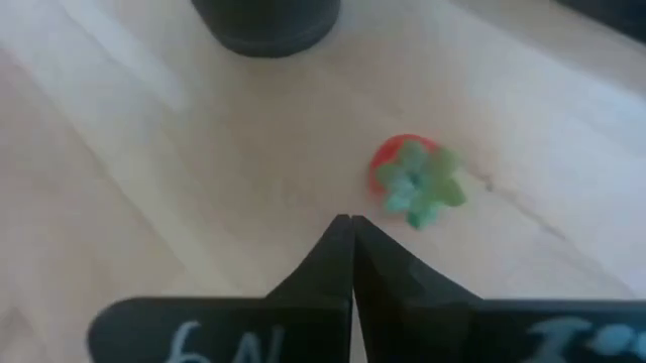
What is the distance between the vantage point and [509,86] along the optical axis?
0.134m

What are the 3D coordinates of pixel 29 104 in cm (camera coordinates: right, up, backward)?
(-13.1, 3.4, -14.6)

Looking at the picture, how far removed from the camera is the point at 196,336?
0.112 feet

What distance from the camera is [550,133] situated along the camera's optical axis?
0.407 ft

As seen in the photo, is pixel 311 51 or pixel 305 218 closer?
pixel 305 218

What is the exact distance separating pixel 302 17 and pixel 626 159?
0.437 feet

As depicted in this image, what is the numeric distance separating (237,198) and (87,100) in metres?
0.088

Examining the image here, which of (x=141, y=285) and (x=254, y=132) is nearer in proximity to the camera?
(x=141, y=285)

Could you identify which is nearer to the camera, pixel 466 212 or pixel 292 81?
pixel 466 212

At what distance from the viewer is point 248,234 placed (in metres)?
0.116

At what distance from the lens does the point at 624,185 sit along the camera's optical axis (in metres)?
0.114

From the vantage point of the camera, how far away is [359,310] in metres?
0.093

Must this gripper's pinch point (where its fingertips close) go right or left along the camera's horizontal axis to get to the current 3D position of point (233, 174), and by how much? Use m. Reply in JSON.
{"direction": "left", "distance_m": 0.044}

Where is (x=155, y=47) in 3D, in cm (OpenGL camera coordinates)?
(-7.9, 6.3, -15.5)

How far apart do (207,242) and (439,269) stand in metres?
0.080

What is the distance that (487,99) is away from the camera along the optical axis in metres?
0.132

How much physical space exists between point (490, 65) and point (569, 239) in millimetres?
76

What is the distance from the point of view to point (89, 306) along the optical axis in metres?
0.109

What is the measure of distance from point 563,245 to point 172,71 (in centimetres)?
17.0

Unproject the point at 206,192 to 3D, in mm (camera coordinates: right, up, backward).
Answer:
(-44, -4, -123)

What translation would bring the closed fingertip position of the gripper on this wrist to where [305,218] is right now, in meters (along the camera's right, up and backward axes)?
(-0.017, 0.005, -0.008)

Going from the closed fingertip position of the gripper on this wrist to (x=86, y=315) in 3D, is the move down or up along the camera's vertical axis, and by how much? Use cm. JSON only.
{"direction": "down", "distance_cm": 2.7}

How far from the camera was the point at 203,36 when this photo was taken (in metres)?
0.155

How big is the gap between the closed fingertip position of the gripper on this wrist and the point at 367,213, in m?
0.011

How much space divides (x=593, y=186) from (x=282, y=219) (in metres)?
0.111
